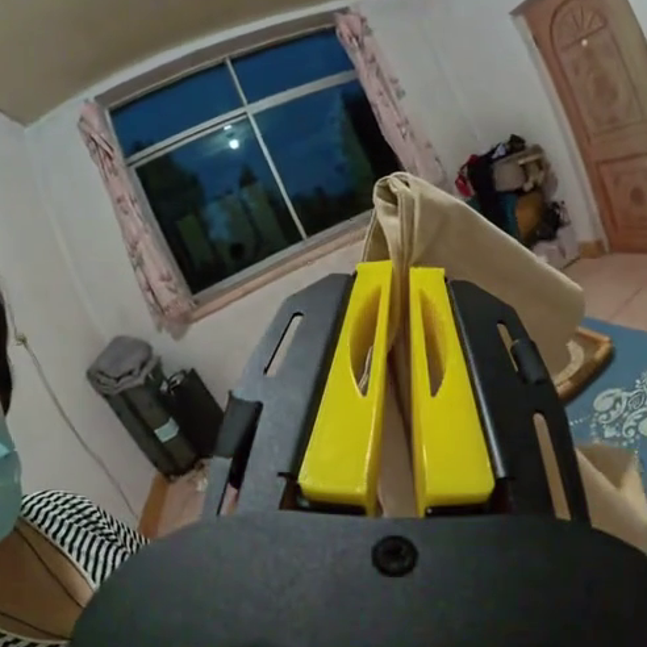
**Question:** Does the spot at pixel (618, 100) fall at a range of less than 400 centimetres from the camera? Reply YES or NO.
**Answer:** YES.

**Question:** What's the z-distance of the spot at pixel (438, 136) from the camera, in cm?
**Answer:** Close to 341.8 centimetres.

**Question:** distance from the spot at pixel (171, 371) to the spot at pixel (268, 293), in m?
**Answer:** They're about 1.204 metres apart.

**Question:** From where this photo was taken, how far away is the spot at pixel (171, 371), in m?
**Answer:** It's about 3.467 metres away.

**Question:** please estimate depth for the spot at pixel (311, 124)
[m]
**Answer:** I'd say 3.501 metres.

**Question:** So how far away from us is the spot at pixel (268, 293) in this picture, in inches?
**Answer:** The spot at pixel (268, 293) sits about 138.9 inches away.

